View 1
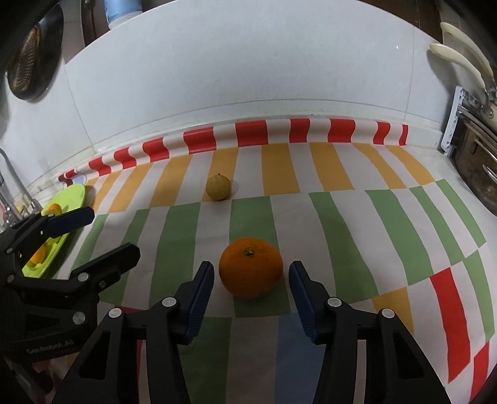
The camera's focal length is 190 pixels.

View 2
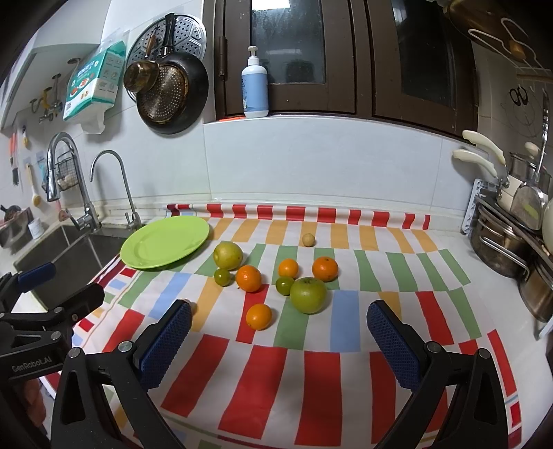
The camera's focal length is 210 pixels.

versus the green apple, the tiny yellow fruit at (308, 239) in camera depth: farther
